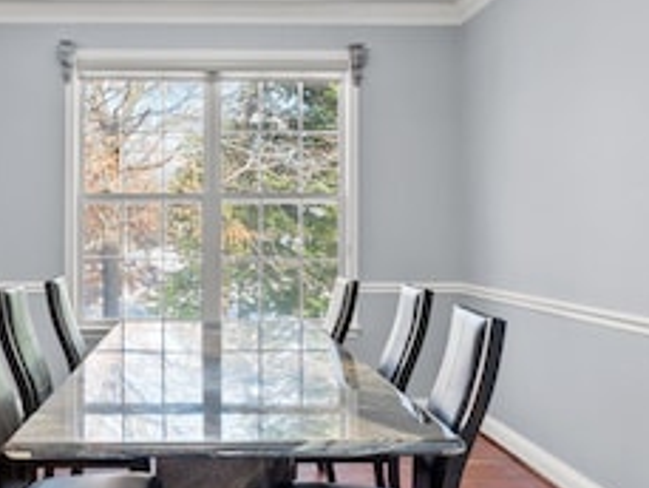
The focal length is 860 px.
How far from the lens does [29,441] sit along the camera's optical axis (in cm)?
183

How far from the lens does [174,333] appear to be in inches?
151

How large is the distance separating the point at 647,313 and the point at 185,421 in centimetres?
204

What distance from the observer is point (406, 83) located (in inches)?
219

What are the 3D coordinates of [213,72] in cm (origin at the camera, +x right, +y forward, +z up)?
(-73, 544, 110)

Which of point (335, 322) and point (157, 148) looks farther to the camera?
point (157, 148)

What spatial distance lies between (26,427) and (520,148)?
334 cm

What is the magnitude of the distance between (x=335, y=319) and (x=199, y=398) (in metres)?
1.93

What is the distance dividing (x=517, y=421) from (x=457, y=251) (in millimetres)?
1284

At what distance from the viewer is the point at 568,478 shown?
402 cm

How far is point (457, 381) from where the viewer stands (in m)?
2.29

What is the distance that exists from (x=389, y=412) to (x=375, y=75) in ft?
12.0

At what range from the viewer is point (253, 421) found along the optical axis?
6.71ft

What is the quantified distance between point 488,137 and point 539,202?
0.83 meters

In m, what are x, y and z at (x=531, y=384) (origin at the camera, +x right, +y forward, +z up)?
(1.01, 4.51, -0.71)

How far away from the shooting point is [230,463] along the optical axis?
2.64m

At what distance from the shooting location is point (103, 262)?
5.42m

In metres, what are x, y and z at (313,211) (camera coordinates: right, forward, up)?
(-0.10, 5.62, 0.21)

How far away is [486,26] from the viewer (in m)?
5.17
